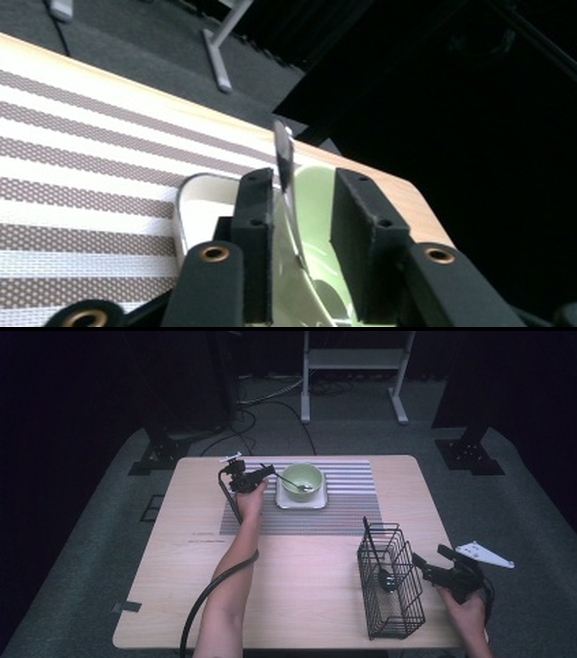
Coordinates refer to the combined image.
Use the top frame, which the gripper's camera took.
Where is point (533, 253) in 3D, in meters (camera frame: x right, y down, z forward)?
(0.780, 0.286, 1.148)

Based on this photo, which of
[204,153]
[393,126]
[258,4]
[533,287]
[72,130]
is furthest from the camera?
[258,4]

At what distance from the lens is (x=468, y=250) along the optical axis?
128.3 cm

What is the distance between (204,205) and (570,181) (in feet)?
4.182

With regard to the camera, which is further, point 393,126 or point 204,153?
point 393,126

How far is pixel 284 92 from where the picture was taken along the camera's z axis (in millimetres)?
2418

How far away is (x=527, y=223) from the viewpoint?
1.171 meters

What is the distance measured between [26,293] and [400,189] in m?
0.461

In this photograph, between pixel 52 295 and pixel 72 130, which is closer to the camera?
pixel 52 295

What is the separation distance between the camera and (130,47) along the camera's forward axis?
151.4cm

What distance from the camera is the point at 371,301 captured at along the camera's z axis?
82 mm

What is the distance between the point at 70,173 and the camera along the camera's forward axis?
169 millimetres

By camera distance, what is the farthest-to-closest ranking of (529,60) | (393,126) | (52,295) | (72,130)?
(393,126) > (529,60) > (72,130) > (52,295)

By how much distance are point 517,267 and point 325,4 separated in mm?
1959

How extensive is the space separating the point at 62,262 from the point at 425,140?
4.832 feet

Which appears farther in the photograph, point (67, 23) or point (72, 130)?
point (67, 23)

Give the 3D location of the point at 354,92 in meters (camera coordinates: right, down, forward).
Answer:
(0.286, -0.313, 1.573)

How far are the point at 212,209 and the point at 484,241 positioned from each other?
1.288 metres

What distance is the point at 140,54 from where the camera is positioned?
1535 millimetres

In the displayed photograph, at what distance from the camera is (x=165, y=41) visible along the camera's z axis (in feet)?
5.746

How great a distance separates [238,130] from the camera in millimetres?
305

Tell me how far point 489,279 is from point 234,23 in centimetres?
167.8

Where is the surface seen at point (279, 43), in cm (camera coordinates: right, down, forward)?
(-6.9, -87.1, 258.2)
